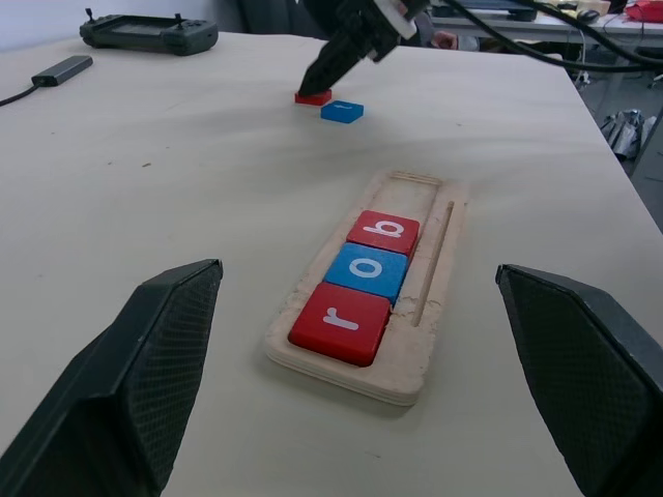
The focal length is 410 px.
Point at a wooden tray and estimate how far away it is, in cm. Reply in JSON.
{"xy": [431, 201], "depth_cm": 23.7}
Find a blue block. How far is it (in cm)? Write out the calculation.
Pixel: (369, 269)
Edge pixels: (336, 258), (402, 281)
Size in pixels = sqrt((402 - 336)^2 + (281 - 258)^2) = 70 px
Physical size: about 3.0 cm
Distance = focal length * physical size / size in pixels = 410 * 3.0 / 70 = 17.6 cm
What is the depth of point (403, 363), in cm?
13.9
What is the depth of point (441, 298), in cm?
16.6
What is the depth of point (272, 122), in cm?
34.9
